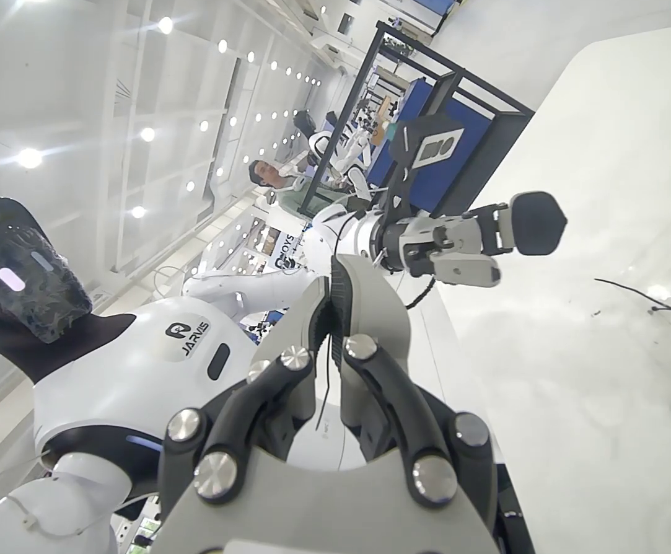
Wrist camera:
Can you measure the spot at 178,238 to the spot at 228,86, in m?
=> 3.12 m
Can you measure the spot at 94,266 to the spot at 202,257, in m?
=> 2.03 m
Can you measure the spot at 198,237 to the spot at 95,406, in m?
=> 6.55 m
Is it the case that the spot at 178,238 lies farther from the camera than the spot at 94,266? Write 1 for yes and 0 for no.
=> 1
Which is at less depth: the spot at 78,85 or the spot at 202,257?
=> the spot at 78,85
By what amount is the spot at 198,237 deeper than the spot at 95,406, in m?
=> 5.90 m
